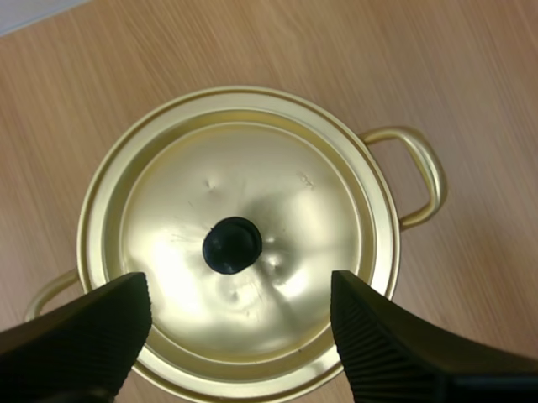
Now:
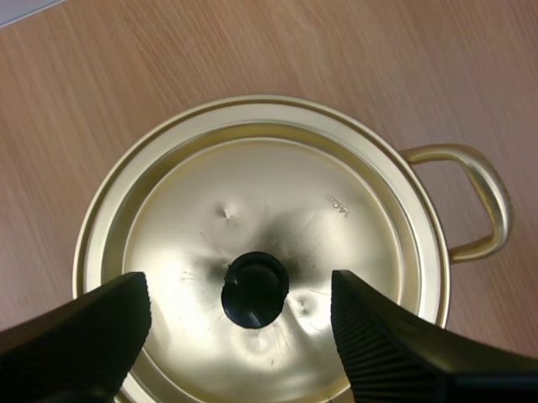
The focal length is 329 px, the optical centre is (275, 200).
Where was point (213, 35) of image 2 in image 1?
[204, 38]
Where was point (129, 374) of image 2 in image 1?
hidden
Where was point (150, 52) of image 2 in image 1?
[147, 53]
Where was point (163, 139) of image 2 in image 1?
[157, 123]
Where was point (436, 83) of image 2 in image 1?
[401, 82]
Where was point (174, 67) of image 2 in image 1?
[169, 66]
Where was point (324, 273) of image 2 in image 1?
[293, 238]
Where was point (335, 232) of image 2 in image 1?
[304, 204]
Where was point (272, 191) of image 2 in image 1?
[250, 168]
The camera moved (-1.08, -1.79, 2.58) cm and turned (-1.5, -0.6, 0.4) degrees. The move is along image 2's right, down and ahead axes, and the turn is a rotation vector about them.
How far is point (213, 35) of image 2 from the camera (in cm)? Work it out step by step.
Match in image 1: (204, 38)
Lens distortion: small
With the camera's turn undone = (204, 38) rotated by (1.5, 0.6, -0.4) degrees = (206, 28)
Parallax in x = 206 - 213 = -7 px, too small to triangulate
Estimated depth ~ 21.5 cm
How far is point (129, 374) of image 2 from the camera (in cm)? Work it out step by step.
Match in image 1: hidden, so can't triangulate
Estimated depth ~ 15.0 cm
